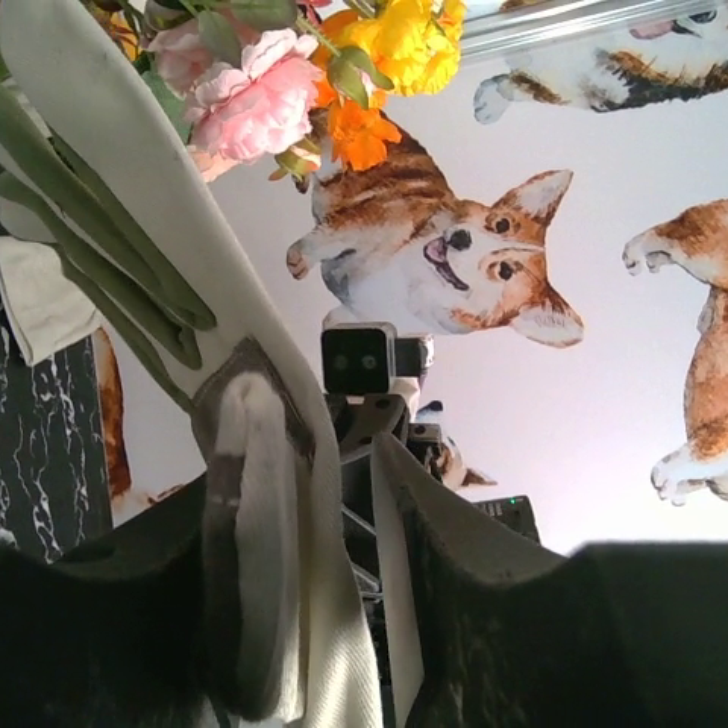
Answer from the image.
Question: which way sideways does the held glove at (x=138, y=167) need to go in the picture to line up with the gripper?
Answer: Right.

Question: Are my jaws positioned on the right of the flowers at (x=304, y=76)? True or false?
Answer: True.

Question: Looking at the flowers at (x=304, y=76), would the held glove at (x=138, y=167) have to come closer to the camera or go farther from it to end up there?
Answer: Farther.

